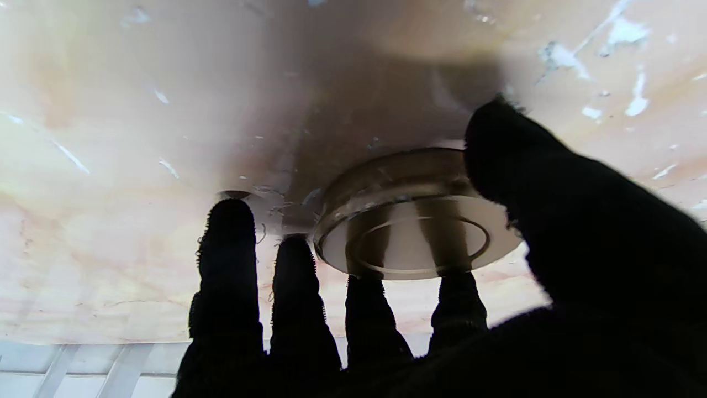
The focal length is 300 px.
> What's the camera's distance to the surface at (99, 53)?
2.9 in.
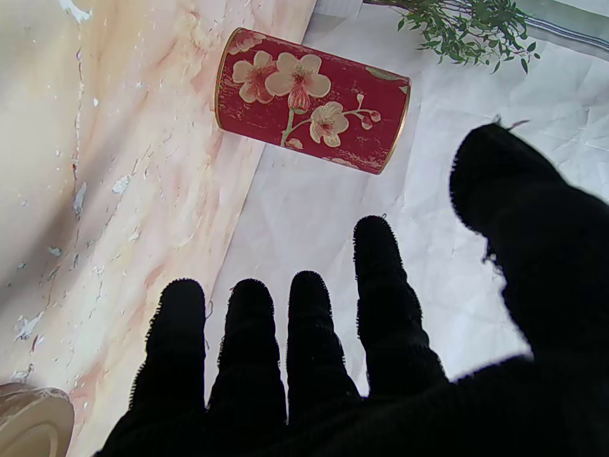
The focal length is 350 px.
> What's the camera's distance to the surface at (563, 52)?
28.3 in.
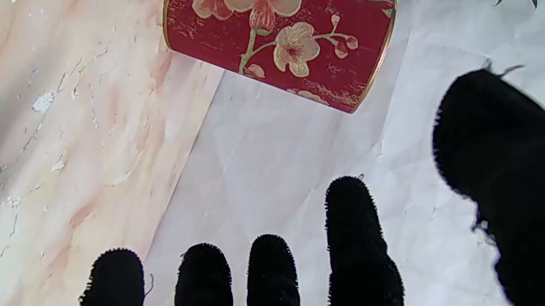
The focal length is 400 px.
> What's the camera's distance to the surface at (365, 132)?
24.0 in.
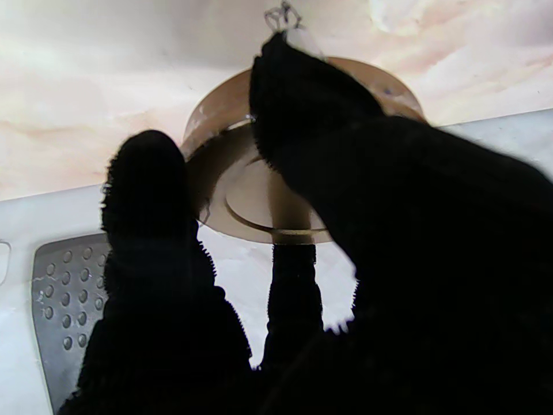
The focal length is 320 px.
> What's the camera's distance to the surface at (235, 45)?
6.8 in.
